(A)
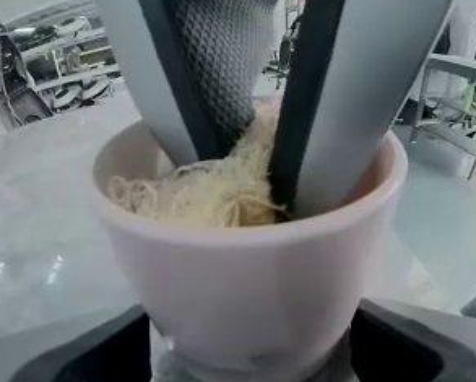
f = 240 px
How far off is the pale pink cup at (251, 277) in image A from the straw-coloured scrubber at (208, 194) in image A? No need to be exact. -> about 1 inch
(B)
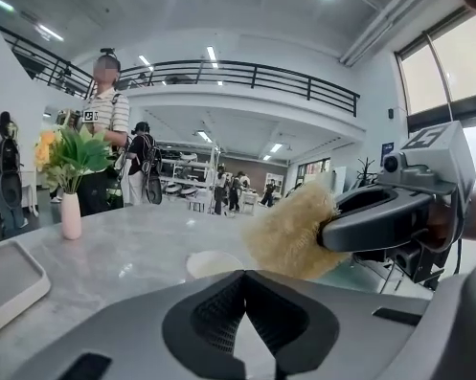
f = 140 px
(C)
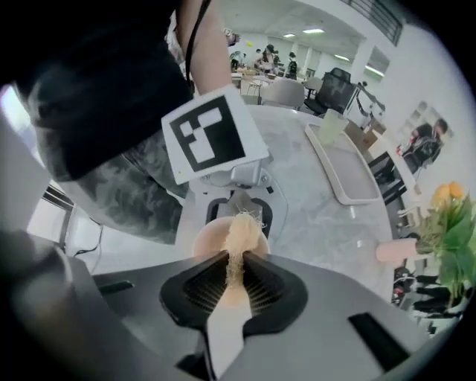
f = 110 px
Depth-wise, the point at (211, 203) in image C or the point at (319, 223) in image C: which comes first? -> the point at (211, 203) in image C
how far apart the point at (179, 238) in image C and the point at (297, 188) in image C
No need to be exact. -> about 11 inches
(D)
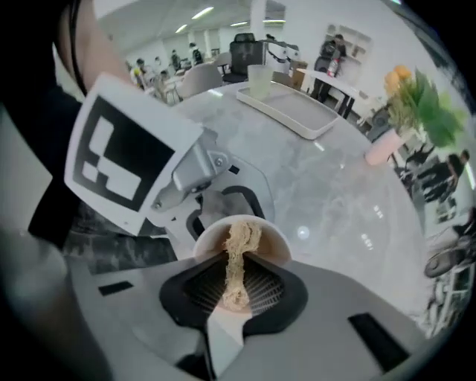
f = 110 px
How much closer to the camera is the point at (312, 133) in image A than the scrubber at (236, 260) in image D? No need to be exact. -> 1 inch
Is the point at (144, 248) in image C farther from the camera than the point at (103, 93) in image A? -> no
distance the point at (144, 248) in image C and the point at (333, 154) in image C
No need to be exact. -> about 59 inches
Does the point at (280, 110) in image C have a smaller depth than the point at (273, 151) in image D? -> no
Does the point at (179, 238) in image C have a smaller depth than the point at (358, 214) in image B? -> no
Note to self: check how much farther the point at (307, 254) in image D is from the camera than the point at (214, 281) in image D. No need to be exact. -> about 4 inches
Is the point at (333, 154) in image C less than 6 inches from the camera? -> no
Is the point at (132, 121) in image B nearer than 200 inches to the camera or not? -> yes
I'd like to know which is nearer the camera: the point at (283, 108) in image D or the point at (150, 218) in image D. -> the point at (150, 218) in image D
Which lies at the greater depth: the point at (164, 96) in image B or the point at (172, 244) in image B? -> the point at (164, 96) in image B
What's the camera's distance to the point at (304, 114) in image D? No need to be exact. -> about 11 inches
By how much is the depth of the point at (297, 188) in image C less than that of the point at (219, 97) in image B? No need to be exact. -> 101 inches
